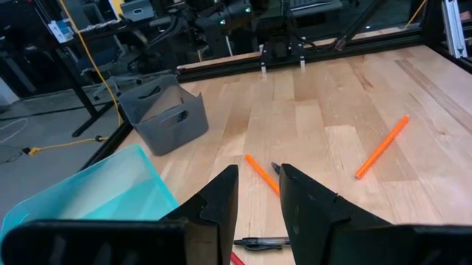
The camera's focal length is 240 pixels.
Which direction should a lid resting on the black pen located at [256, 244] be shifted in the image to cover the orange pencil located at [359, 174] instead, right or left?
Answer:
Right.
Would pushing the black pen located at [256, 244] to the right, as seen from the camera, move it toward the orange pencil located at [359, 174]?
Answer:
Yes.
